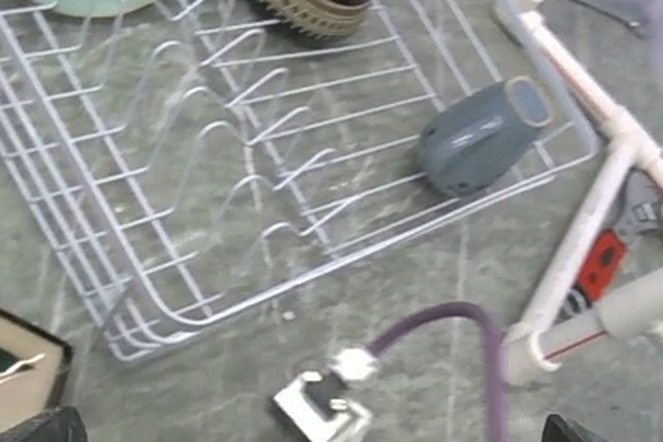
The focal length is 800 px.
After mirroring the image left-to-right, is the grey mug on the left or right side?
Left
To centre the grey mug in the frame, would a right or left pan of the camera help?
Right
